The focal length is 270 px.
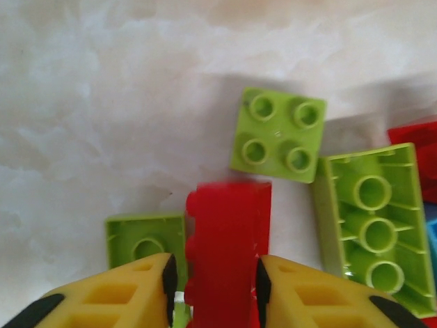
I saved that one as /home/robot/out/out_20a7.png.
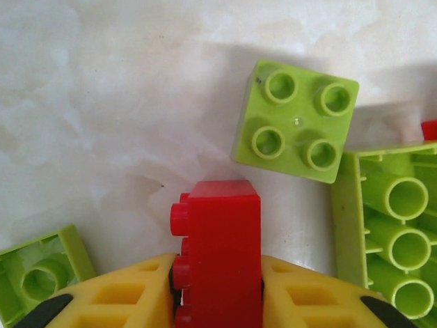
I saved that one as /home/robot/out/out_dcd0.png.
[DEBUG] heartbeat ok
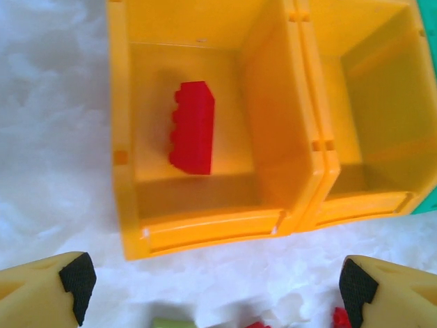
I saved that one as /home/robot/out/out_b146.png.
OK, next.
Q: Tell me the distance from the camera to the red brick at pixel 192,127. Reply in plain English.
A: Depth: 0.193 m.
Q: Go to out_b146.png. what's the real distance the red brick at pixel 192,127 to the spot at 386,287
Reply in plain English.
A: Somewhere around 0.149 m.
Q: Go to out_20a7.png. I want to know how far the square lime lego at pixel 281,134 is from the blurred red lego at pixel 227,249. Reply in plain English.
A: Looks like 0.047 m.
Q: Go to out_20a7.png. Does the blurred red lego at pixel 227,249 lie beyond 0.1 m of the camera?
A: No
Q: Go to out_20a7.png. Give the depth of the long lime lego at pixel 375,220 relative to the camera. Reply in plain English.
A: Around 0.105 m.
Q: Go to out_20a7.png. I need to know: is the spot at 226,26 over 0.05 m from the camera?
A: Yes
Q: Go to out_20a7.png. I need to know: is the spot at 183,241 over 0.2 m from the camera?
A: No
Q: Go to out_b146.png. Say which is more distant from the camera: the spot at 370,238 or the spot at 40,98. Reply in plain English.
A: The spot at 370,238 is further away.
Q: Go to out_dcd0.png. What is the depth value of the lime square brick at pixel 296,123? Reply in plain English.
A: It's 0.081 m away.
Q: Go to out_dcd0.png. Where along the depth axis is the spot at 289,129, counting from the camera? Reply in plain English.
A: Its depth is about 0.081 m.
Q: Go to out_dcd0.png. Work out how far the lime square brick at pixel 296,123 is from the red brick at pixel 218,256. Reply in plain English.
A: Somewhere around 0.044 m.
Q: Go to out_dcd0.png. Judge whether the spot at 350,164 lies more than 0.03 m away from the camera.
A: Yes
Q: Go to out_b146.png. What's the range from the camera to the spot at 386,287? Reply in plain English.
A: It's 0.071 m away.
